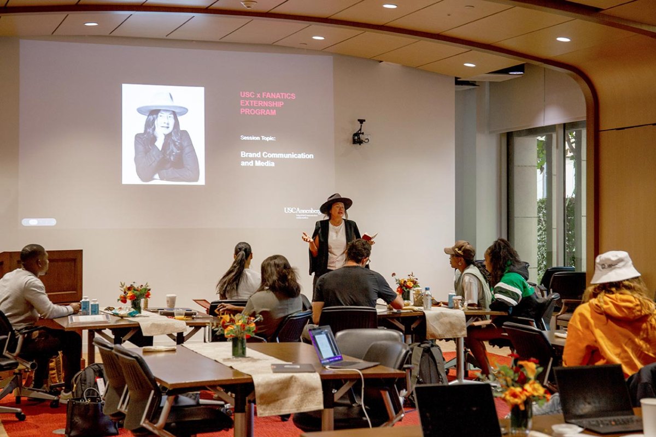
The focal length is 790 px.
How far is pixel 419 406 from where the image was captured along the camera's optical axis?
2492 millimetres

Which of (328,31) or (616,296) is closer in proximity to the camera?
(616,296)

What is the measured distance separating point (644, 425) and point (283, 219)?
24.4 feet

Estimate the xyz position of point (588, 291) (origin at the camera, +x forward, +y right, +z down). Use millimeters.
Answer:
(3977, 1315, 368)

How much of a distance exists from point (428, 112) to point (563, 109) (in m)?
1.79

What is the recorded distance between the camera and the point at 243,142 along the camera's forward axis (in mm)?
9594

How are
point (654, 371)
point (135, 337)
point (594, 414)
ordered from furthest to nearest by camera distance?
point (135, 337) > point (654, 371) > point (594, 414)

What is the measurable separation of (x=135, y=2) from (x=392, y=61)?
147 inches

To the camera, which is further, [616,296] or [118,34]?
[118,34]

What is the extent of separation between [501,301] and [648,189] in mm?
1836

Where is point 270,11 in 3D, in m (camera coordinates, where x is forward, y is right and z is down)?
(7.74, -0.56, -2.03)

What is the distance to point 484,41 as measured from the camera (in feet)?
25.9

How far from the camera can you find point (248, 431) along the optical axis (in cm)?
434

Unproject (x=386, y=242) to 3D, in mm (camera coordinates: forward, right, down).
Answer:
(10406, 769, 314)

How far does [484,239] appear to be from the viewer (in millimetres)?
11805

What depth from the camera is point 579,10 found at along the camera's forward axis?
637 cm

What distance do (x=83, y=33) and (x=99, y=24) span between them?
22.6 inches

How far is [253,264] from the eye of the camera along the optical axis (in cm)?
973

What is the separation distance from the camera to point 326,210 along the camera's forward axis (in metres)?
8.28

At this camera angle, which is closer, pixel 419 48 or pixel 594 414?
pixel 594 414

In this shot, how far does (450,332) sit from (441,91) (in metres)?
4.81

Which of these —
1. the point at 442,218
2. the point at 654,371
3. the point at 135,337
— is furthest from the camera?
the point at 442,218

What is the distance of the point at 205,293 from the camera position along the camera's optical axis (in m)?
9.46
